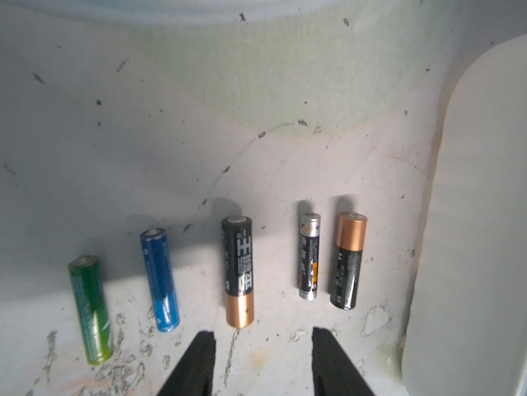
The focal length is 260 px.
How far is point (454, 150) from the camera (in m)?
0.14
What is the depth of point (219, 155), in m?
0.12
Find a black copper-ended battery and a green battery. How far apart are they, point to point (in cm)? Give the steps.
Black copper-ended battery: at (236, 224), depth ≈ 11.3 cm
Green battery: at (85, 266), depth ≈ 10.2 cm
Offset across the image ≈ 6.0 cm
Depth offset = 11.3 - 10.2 = 1.1 cm
Distance = √(offset across the image² + depth offset²) = √(6.0² + 1.1²) = 6.1 cm
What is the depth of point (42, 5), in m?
0.09
